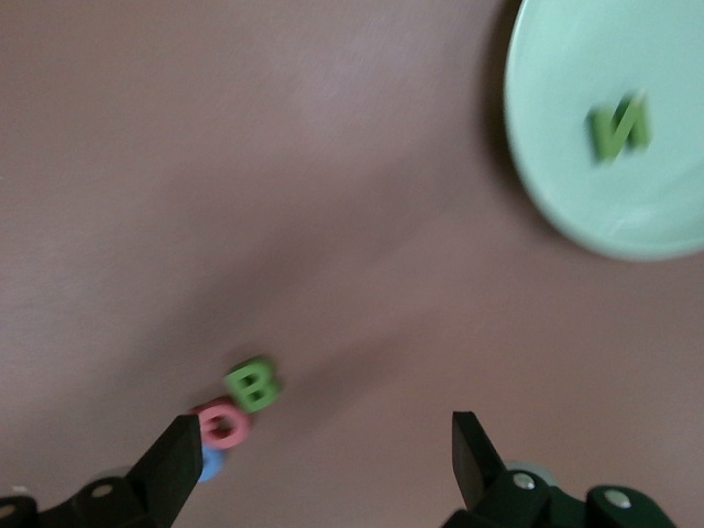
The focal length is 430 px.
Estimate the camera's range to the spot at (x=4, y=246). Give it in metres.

0.235 m

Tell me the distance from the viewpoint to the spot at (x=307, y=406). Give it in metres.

0.281 m

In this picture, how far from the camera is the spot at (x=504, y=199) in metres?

0.256 m

